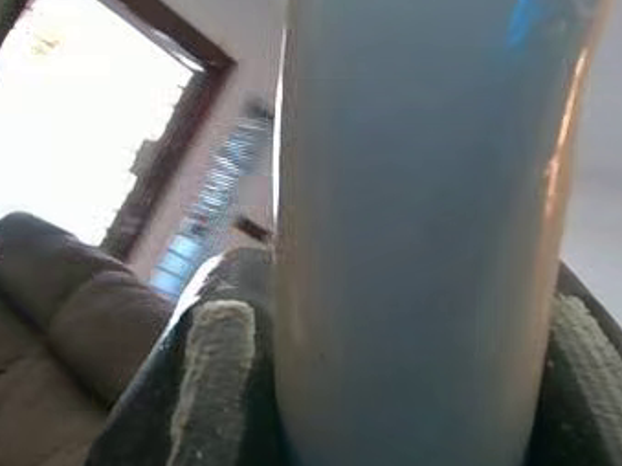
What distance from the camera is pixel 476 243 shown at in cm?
5.7

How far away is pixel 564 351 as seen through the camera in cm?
6.5

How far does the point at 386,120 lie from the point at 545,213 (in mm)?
14

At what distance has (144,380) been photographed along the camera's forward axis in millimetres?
63

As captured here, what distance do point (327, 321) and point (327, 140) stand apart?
0.014 meters

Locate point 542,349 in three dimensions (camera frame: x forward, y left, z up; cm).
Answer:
(6.2, -1.9, -0.9)

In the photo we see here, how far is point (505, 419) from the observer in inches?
2.37

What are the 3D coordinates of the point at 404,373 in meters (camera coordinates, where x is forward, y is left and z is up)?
(0.058, -0.007, -0.011)

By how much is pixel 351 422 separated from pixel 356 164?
0.020 meters

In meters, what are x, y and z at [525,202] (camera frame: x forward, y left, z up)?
(0.057, -0.016, 0.002)

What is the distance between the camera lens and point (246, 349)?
6.3 cm

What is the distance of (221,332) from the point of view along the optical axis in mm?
65

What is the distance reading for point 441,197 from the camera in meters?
0.056

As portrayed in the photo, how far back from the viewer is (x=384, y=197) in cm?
5.7

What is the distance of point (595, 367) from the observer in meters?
0.063
